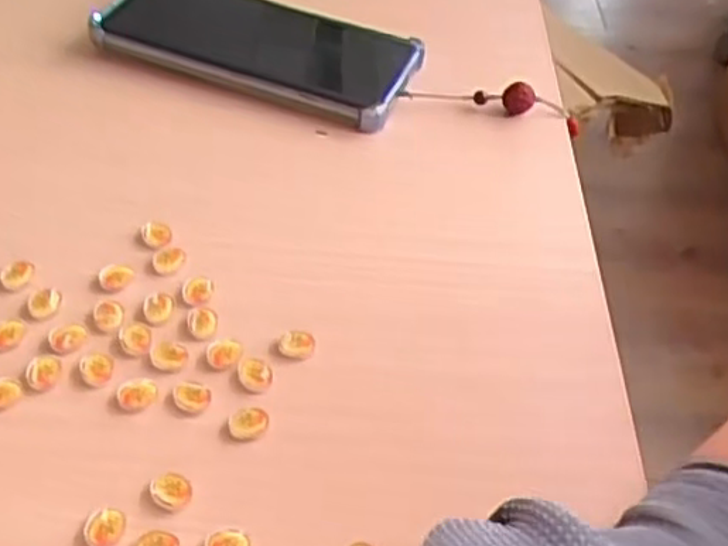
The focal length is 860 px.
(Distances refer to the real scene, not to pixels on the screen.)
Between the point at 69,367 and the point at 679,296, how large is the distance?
1261mm

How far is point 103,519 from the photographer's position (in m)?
0.276

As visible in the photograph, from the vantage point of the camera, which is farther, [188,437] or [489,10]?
[489,10]

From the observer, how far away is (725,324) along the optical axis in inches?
53.71

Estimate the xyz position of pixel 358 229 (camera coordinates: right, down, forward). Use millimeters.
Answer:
(-3, -19, 386)

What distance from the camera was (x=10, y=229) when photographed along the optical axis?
0.377m

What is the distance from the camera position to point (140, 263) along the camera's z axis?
361 mm

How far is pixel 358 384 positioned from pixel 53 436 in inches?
4.38

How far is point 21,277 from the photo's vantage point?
0.350 meters

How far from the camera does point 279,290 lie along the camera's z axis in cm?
35.4

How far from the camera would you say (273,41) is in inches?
19.77

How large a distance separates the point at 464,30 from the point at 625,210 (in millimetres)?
1111

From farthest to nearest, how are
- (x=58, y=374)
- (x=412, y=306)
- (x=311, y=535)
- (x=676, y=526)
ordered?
(x=412, y=306), (x=58, y=374), (x=311, y=535), (x=676, y=526)

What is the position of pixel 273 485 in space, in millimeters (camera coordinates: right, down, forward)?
(-31, 73, 292)

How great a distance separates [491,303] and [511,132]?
12.7 cm

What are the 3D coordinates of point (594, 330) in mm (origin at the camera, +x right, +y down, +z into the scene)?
(93, 23, 347)

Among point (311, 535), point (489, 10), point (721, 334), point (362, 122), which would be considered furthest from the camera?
point (721, 334)

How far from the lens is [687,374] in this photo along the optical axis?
1.307 meters

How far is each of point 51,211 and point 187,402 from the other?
0.125 metres

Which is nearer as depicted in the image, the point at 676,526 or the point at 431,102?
the point at 676,526

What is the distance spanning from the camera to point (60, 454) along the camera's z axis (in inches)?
11.65

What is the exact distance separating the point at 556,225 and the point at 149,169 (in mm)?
187
